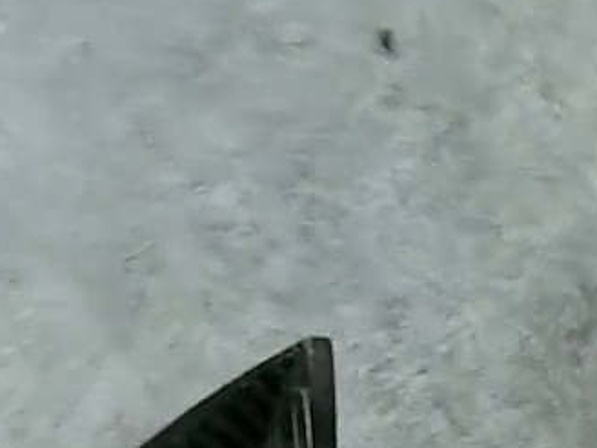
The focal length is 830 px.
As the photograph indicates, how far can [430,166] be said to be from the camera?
0.231 metres

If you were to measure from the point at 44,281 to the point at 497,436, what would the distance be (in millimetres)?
140

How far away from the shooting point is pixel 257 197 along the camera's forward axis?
0.775ft

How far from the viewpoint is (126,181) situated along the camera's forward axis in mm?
238

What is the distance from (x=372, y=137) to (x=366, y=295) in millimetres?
46

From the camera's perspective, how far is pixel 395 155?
0.231 m

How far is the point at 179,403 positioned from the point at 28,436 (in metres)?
0.046

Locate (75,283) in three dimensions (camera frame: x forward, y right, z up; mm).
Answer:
(245, -64, -17)

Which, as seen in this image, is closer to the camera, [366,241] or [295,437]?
[295,437]

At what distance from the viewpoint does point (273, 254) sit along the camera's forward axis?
239 mm

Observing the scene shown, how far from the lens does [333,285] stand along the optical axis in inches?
9.43

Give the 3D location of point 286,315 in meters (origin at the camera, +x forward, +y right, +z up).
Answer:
(0.242, -0.003, -0.027)

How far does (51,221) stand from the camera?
0.794 feet

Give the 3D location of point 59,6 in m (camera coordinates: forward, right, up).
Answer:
(0.231, -0.064, 0.059)

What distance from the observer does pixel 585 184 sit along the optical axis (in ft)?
0.752

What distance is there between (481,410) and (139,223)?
0.375 feet

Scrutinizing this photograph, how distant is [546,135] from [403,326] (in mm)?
69

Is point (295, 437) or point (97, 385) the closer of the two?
point (295, 437)

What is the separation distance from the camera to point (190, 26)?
0.229 m

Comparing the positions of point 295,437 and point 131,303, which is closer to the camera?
point 295,437

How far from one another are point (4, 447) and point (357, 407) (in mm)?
106
